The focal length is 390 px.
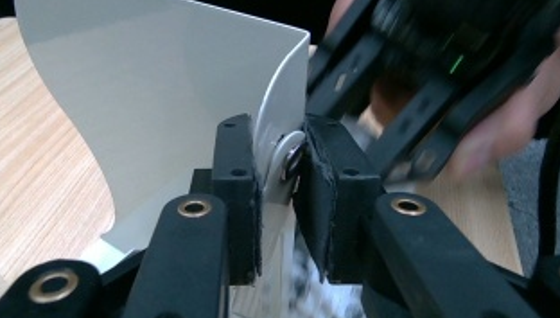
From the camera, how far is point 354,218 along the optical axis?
8.3 cm

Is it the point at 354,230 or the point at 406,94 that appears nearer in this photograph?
the point at 354,230

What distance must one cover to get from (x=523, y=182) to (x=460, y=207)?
1.052 meters

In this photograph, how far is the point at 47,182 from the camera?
283mm

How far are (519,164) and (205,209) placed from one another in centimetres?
134.9

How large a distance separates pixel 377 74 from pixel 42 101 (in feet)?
1.095

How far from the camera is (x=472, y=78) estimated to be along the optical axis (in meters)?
0.143

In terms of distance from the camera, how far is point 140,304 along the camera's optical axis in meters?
0.052

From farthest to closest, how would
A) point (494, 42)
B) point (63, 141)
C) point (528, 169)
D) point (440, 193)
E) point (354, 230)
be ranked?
point (528, 169)
point (63, 141)
point (440, 193)
point (494, 42)
point (354, 230)

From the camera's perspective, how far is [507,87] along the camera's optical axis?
0.140m

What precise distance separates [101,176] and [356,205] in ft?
0.837

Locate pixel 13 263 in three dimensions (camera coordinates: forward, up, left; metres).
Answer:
(0.231, -0.065, 0.167)

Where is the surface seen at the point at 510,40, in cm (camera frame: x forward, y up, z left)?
(13.8, 4.0, -7.8)

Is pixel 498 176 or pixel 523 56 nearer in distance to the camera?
pixel 523 56

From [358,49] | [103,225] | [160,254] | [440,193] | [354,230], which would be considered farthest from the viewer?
[440,193]

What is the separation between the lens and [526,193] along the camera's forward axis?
1.128m

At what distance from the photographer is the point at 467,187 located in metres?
0.287

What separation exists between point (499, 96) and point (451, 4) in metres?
0.041

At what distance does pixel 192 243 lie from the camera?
0.211 ft

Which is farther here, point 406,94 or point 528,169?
point 528,169

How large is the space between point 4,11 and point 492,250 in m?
1.533

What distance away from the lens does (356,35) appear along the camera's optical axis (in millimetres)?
162

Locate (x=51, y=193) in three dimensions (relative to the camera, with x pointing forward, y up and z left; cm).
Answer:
(27.5, -2.5, 16.9)
